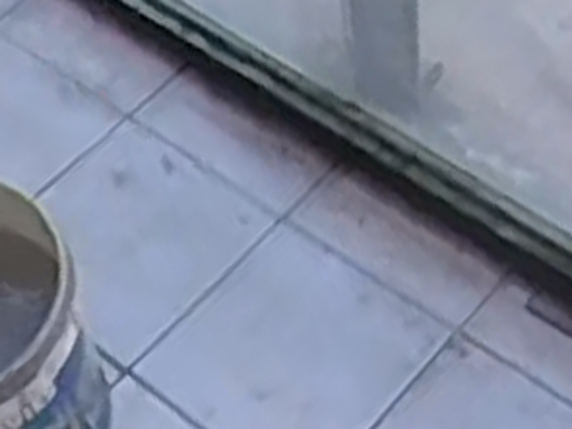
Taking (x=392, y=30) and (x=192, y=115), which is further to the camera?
(x=192, y=115)

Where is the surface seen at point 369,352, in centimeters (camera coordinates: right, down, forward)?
(10.9, 18.0, 173.2)

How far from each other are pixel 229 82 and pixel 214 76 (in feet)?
0.080

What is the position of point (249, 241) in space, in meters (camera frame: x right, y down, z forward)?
(-0.051, 0.038, 1.886)

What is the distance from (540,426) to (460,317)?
19.2cm

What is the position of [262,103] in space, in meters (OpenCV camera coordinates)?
(-0.034, -0.163, 1.980)

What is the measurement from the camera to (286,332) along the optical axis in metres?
1.781

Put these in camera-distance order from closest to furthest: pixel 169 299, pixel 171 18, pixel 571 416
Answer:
pixel 571 416
pixel 169 299
pixel 171 18

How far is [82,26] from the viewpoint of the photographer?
2231 mm

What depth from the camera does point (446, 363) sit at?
1.710 meters

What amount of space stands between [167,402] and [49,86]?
61.6 cm

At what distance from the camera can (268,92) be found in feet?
6.474

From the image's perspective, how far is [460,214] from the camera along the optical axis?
1820 millimetres

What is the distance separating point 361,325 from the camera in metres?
1.769

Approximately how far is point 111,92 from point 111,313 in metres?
0.473

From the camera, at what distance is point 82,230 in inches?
74.71

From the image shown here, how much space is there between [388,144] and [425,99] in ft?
0.266

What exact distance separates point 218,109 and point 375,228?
304mm

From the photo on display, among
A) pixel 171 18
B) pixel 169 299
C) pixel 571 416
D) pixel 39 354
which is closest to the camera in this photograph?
pixel 39 354

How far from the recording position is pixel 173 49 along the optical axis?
6.957ft

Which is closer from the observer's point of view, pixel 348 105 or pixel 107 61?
pixel 348 105

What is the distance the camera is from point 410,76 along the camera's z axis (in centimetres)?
179.0

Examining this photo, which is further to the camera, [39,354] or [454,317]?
[454,317]
